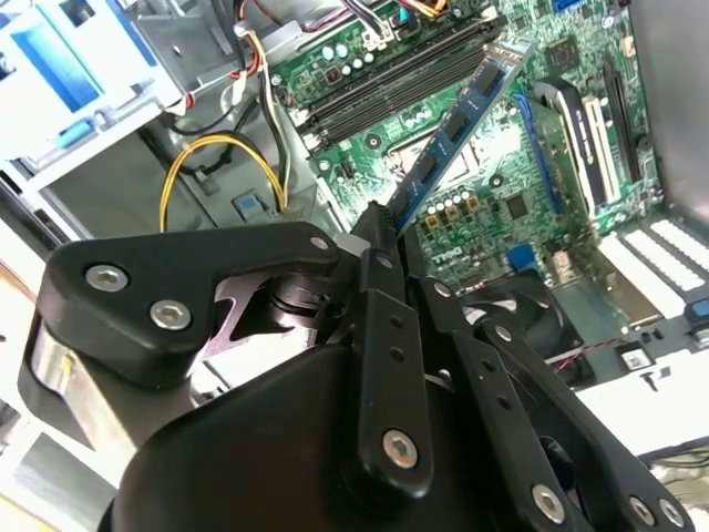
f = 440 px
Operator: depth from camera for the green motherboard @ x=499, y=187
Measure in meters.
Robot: 0.360
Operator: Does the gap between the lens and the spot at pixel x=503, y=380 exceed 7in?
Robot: no
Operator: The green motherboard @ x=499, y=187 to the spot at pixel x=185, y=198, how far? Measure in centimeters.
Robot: 25.8
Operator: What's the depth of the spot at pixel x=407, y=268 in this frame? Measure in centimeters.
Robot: 13.8
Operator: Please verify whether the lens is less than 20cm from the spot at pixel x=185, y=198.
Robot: no
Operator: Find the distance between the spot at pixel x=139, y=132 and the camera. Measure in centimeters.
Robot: 33.7
